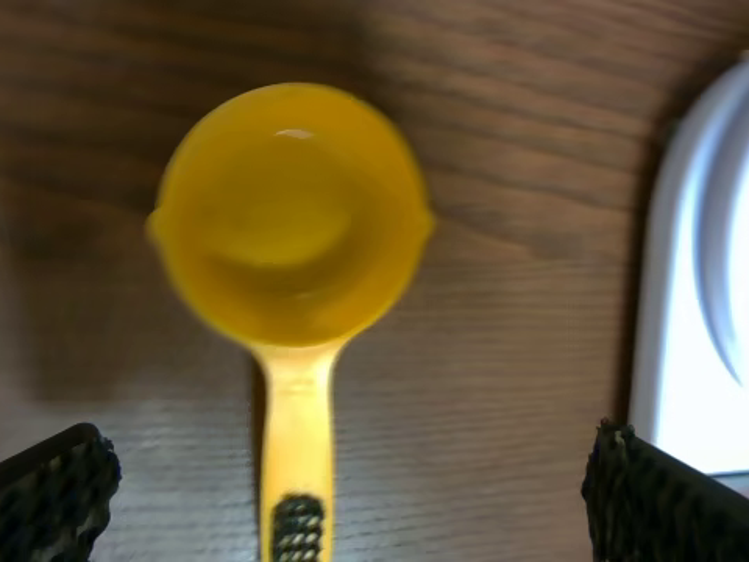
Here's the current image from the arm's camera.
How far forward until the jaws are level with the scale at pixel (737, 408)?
To be level with the scale at pixel (737, 408), the gripper must still advance 2.9 inches.
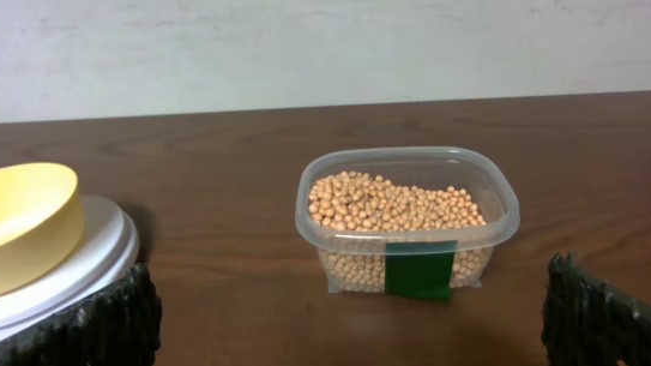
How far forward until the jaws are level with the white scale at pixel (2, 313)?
To be level with the white scale at pixel (2, 313), the gripper must still advance 4.8 inches.
